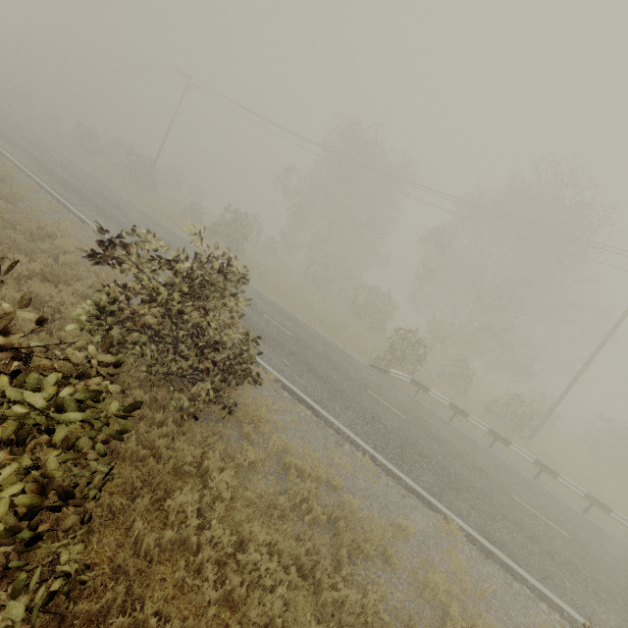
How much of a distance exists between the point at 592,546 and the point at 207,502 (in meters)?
12.7

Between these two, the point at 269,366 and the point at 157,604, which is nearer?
the point at 157,604

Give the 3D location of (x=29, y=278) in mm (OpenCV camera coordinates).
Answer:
(-7704, -971, 8516)

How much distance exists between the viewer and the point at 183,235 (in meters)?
23.0

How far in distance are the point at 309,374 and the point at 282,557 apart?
21.5 ft

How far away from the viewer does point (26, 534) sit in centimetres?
212

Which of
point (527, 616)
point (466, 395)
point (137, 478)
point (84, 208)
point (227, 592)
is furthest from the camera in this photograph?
point (466, 395)

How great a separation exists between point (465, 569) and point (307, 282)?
26.8 meters

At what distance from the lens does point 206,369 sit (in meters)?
5.31

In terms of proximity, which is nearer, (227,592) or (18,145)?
(227,592)

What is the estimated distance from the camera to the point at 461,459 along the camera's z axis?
11.2 m

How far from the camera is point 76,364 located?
8.52ft

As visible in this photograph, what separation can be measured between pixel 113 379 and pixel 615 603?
1275 centimetres

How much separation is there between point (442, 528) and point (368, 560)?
9.17 ft

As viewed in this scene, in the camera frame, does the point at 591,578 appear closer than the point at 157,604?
No

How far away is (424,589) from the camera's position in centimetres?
580

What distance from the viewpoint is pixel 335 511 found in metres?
6.21

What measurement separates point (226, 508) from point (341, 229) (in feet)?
91.8

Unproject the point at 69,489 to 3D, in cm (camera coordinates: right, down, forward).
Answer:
(-203, 145, 260)

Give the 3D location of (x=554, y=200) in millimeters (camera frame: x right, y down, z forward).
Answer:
(17765, -8358, 23156)

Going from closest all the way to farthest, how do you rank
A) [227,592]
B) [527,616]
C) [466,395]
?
1. [227,592]
2. [527,616]
3. [466,395]
